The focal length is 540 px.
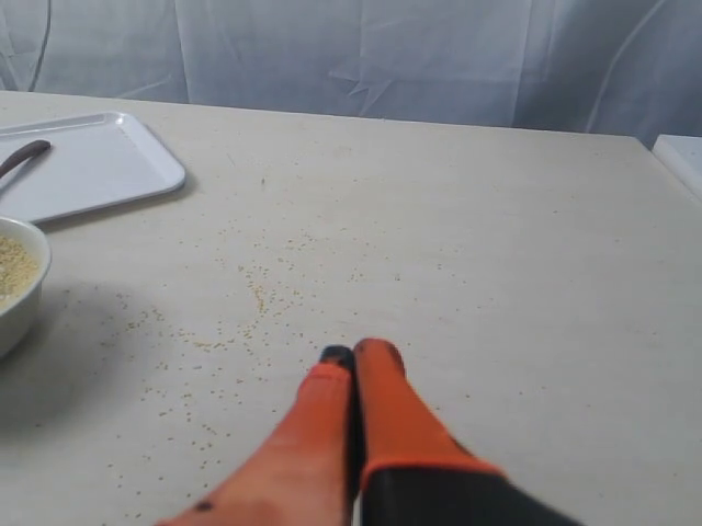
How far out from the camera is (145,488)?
0.905 feet

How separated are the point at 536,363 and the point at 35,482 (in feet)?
0.99

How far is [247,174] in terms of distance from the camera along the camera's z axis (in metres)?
0.54

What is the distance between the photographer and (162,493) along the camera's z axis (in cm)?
27.4

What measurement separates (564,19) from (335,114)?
0.34 metres

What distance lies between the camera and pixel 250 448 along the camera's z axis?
298 millimetres

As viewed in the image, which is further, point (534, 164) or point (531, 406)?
point (534, 164)

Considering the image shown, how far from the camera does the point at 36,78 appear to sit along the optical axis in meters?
0.81

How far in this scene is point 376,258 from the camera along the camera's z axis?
0.45 m

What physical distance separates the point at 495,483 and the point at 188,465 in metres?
0.26

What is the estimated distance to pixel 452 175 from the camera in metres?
0.57

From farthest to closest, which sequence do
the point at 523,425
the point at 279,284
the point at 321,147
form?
the point at 321,147, the point at 279,284, the point at 523,425

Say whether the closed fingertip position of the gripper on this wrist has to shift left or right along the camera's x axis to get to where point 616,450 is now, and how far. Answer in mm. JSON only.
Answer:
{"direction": "right", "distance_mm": 154}

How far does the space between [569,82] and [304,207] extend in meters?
0.48

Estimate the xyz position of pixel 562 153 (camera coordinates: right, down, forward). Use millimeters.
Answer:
(251, -102, 642)

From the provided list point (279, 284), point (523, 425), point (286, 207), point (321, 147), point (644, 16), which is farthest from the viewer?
point (644, 16)

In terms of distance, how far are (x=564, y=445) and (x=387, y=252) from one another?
199mm

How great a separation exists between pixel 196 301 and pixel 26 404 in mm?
119

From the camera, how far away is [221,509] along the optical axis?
0.205 feet

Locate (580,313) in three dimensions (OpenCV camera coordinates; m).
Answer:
(0.175, 0.056, 0.412)

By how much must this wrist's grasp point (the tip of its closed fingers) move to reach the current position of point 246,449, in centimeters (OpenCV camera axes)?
(-5.8, 8.1, 17.7)

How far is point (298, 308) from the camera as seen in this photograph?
39.2cm

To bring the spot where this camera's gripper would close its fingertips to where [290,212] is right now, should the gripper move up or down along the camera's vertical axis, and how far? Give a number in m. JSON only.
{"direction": "up", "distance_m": 0.060}

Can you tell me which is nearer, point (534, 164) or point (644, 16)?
point (534, 164)

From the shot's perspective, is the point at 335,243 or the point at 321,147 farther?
the point at 321,147

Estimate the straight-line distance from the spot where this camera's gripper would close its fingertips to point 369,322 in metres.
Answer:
0.27

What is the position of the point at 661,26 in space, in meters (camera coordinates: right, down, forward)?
(0.410, -0.281, 0.717)
